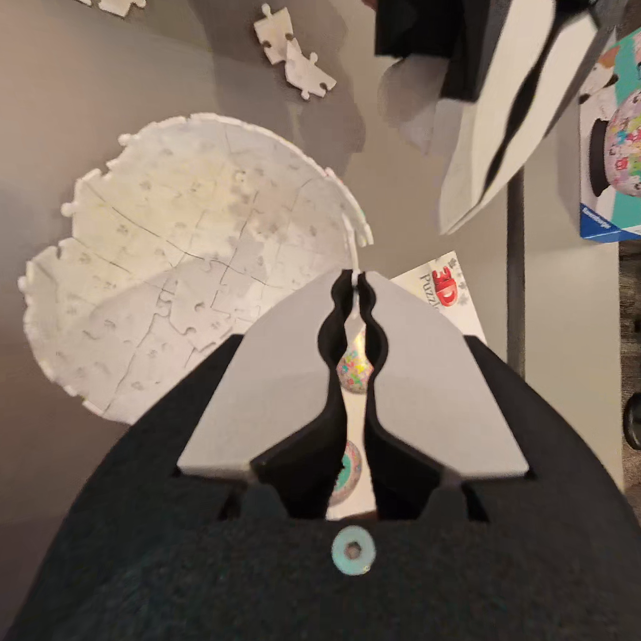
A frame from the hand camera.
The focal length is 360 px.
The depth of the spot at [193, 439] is 7 cm.
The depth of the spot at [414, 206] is 28 cm.
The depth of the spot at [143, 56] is 21 cm.
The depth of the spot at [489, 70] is 10 cm.
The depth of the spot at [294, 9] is 24 cm.
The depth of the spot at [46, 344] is 14 cm.
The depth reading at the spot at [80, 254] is 17 cm.
